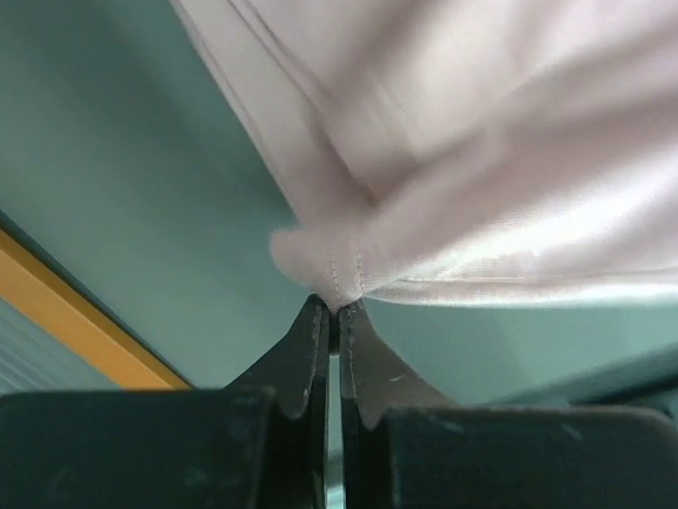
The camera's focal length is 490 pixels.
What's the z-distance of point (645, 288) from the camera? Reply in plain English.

0.207 meters or so.

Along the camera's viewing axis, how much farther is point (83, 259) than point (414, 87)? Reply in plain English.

Around 0.052 meters, I think.

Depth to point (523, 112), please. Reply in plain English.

Around 0.160 meters.

